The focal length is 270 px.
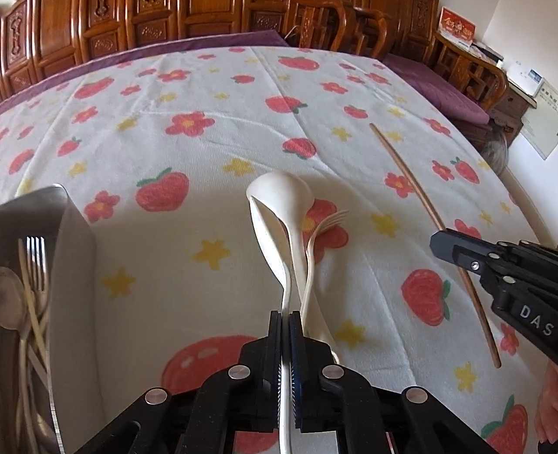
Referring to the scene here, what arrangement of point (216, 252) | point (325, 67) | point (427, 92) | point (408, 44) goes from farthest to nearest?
1. point (408, 44)
2. point (427, 92)
3. point (325, 67)
4. point (216, 252)

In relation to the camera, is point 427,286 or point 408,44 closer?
point 427,286

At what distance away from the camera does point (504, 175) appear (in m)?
1.261

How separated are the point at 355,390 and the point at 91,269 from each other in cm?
18.9

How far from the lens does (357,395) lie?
2.47 inches

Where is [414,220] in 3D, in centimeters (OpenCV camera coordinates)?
(13.1, -0.9, 23.5)

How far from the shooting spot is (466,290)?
19.6 cm

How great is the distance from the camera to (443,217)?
24.5 cm

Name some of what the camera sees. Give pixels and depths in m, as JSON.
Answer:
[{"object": "metal tray", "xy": [77, 261], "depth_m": 0.139}]

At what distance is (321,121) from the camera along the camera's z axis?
315 millimetres

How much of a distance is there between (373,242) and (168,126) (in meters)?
0.252

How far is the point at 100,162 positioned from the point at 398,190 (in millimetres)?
316

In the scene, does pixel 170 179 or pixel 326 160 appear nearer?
pixel 170 179

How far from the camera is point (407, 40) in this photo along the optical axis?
1.038 meters

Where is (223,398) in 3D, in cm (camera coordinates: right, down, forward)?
(-1.6, 4.7, 6.2)

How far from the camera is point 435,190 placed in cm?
26.9

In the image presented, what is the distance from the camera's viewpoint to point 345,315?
0.173 meters

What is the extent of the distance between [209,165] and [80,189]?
13.6 cm
